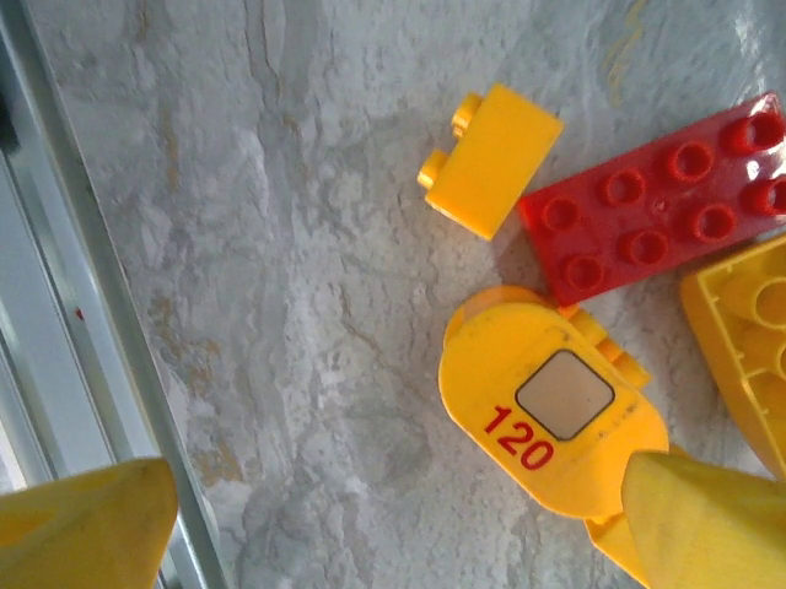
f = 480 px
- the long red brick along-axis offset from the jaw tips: 46 millimeters
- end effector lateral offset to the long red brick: 63 millimeters right
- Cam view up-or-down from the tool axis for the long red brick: up
